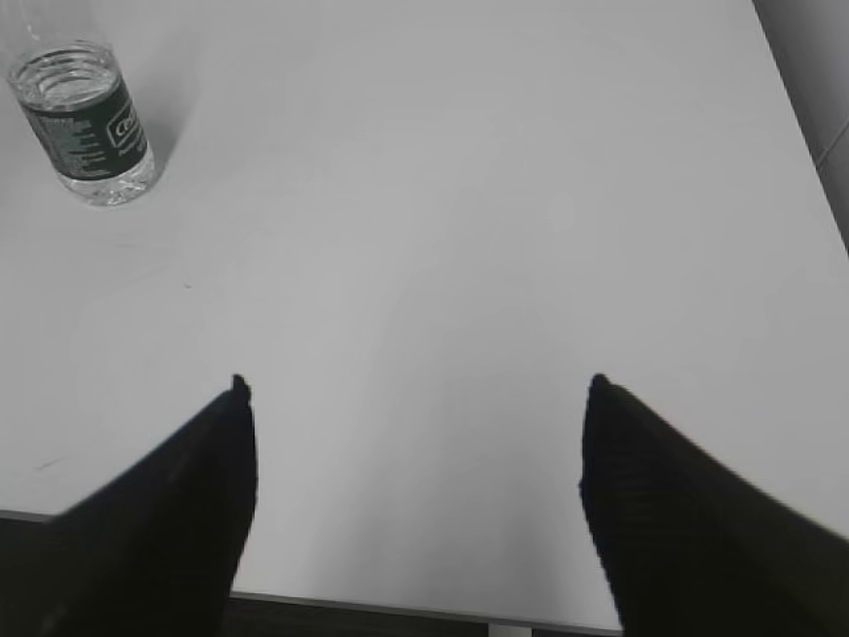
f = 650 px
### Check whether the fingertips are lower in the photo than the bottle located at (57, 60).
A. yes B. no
A.

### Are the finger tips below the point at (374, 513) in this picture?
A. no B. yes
A.

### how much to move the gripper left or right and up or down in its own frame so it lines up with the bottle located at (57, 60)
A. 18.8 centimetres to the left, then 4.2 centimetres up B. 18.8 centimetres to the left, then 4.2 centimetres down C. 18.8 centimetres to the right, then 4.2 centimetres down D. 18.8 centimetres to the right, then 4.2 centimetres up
A.

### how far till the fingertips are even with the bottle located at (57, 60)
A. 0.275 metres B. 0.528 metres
A.

